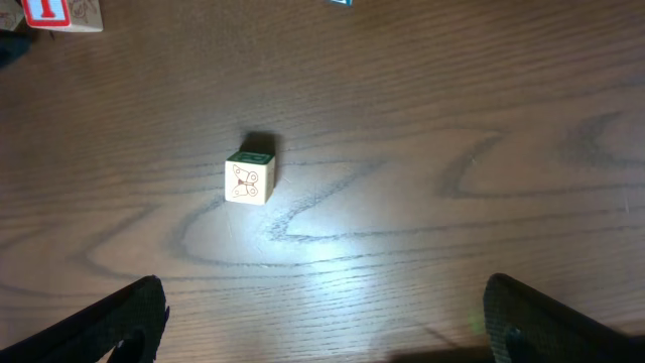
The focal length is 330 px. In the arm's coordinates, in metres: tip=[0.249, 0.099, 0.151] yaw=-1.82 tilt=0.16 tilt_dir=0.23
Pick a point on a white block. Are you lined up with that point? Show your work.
White block: pixel (16, 16)
Spot straight below the gripper: (336, 164)
Gap right in the picture ~ -0.234 m
Gap up in the picture ~ 0.106 m
Picture right, in the arm's axes = (cos(yaw), sin(yaw)) = (cos(-1.82), sin(-1.82)) = (-0.247, -0.969)
Picture up, in the arm's axes = (-sin(yaw), cos(yaw)) = (0.969, -0.247)
Move = gap right * picture right + gap up * picture up = -0.234 * (-0.247, -0.969) + 0.106 * (0.969, -0.247) = (0.161, 0.201) m
New position = tip + move = (0.249, 0.099) + (0.161, 0.201) = (0.410, 0.300) m
Distance to move = sqrt(0.161**2 + 0.201**2) = 0.258 m
Lined up (within 0.02 m)? 0.258 >= 0.02, so no
